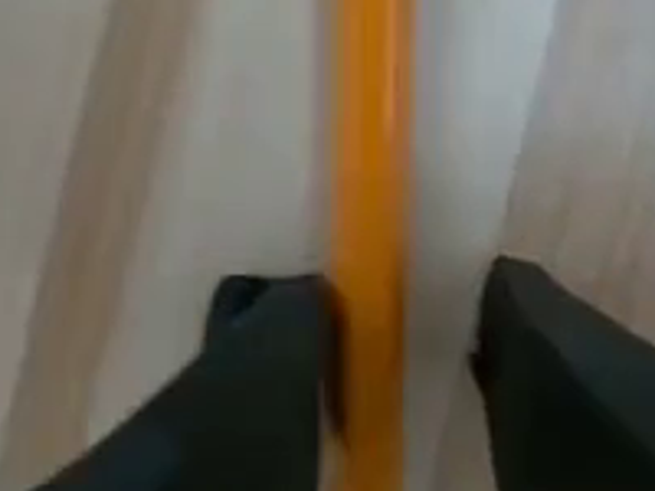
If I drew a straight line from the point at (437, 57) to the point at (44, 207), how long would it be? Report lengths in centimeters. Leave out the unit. 3.5
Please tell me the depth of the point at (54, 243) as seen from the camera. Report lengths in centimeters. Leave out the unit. 8.9
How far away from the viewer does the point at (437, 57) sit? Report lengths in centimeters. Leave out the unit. 9.0
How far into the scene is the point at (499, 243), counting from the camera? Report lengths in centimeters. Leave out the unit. 9.2
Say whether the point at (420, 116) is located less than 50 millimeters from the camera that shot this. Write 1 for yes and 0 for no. 0
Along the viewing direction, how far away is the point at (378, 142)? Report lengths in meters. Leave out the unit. 0.092
